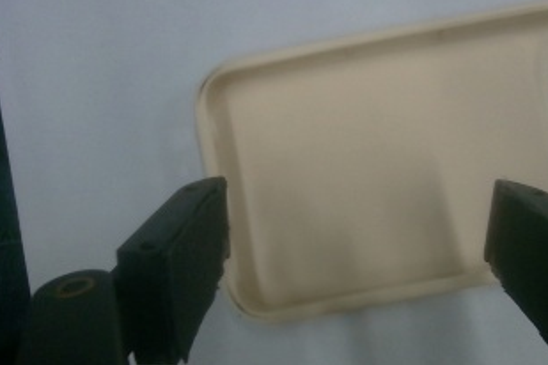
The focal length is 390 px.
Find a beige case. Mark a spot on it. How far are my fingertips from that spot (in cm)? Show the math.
Where the fingertips would meet: at (352, 196), depth: about 11.2 cm
Beige case: at (442, 147), depth: about 12.6 cm
Ahead = object depth - fingertip depth = 12.6 - 11.2 = 1.4 cm
Right of the fingertips: about 3.1 cm
Down from the fingertips: about -1.5 cm
Total distance = sqrt(ahead^2 + right^2 + down^2) = sqrt(1.4^2 + 3.1^2 + (-1.5)^2) = 3.7 cm
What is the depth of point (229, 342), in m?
0.123
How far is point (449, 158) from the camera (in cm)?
12.6
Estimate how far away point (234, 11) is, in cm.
13.0
